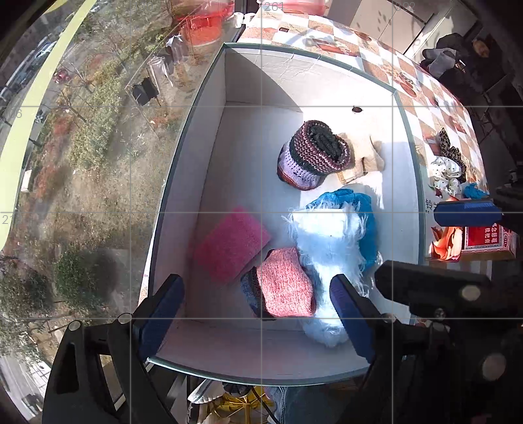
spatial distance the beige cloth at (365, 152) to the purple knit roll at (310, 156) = 3 in
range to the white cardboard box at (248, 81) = 8 in
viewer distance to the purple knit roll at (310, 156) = 7 in
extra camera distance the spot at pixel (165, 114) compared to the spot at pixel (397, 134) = 40 in
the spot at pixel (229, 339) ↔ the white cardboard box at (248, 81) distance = 11 in
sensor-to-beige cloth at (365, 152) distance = 7 in
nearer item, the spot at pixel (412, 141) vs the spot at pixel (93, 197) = the spot at pixel (412, 141)
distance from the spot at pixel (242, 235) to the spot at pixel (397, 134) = 8 in
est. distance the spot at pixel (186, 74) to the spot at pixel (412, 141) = 70 in
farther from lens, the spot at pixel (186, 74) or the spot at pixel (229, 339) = the spot at pixel (186, 74)
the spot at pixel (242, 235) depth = 8 in
